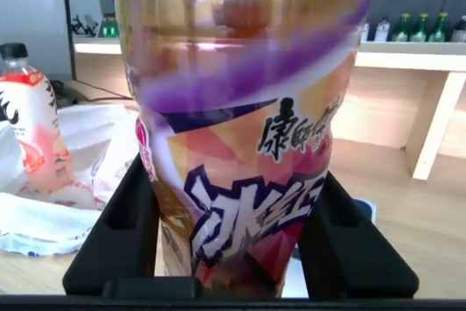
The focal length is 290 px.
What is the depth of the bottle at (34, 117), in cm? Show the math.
Actual span ≈ 20.8 cm
Edges: (7, 43), (60, 188)
Apparent span = sqrt((60 - 7)^2 + (188 - 43)^2) = 154 px
Depth = focal length * actual span / apparent span = 290 * 20.8 / 154 = 39.2 cm
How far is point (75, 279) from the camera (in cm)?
6.6
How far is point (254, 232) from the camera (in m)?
0.081
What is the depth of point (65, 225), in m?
0.321
